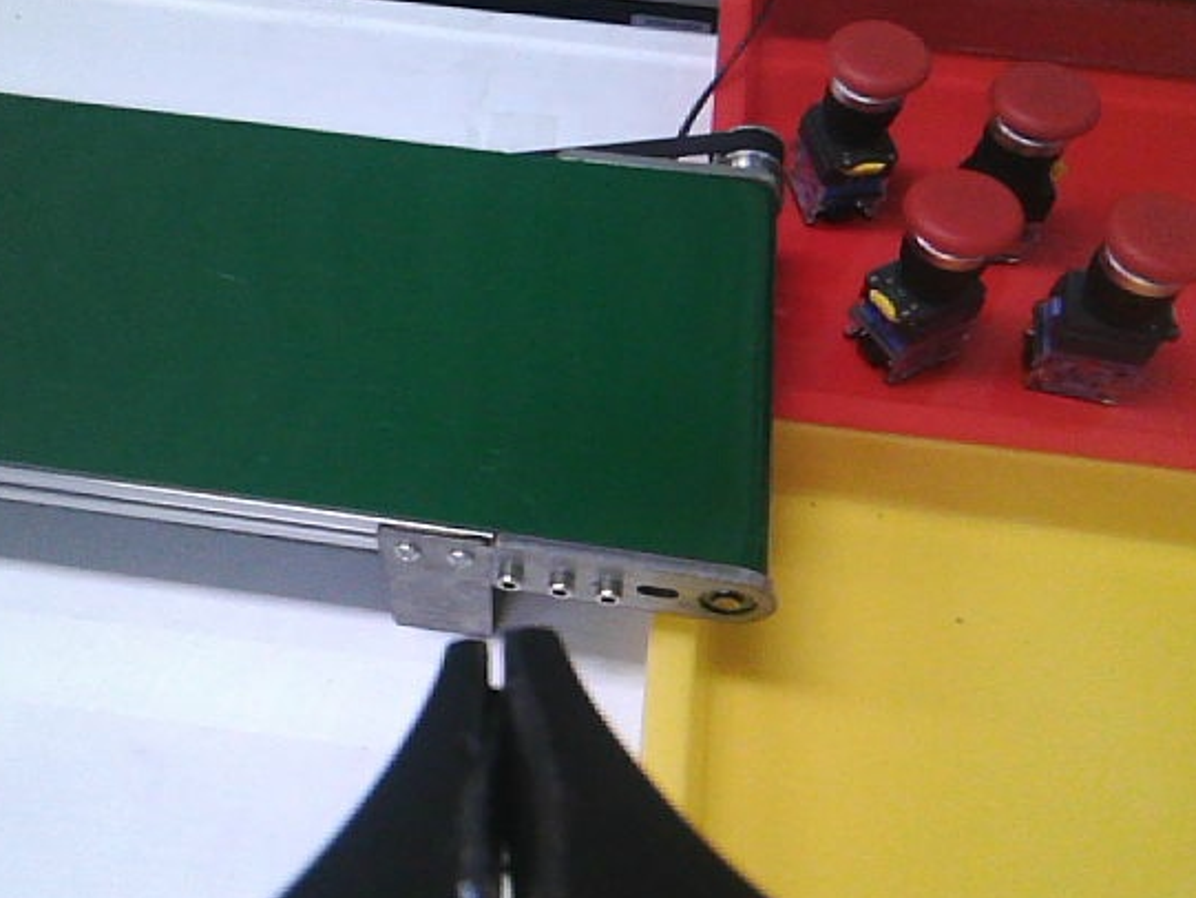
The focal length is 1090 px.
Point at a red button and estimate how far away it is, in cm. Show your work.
Location: (880, 60)
Opposite edges: (830, 60), (929, 60)
Span in pixels = 929 - 830 = 99 px
Real span ≈ 3.5 cm
Distance from the camera = focal length * real span / span in pixels = 1090 * 3.5 / 99 = 38.5 cm
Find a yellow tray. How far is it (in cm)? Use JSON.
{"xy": [949, 757], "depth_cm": 33.9}
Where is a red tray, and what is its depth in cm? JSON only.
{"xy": [1135, 38], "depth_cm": 48.8}
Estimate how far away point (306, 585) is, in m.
0.374
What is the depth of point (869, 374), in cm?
41.5
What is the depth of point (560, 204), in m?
0.372
